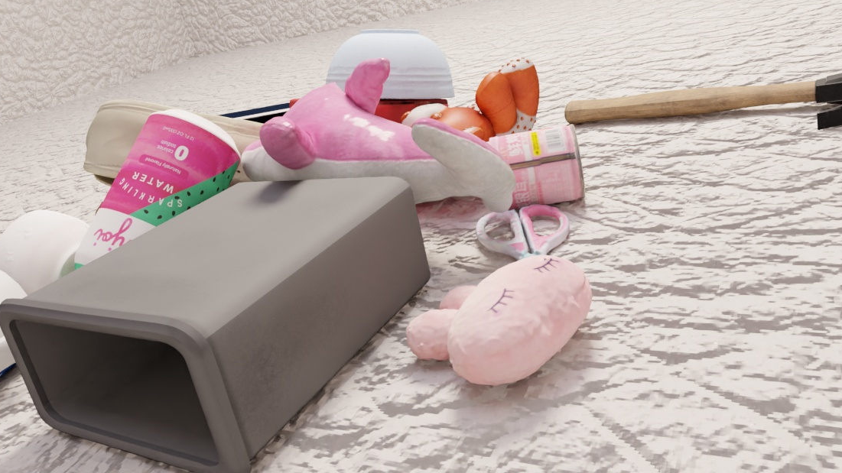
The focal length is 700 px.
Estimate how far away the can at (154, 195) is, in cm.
60.2
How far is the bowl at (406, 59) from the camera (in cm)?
79.8
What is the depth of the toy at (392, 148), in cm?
59.0
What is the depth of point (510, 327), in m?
0.391
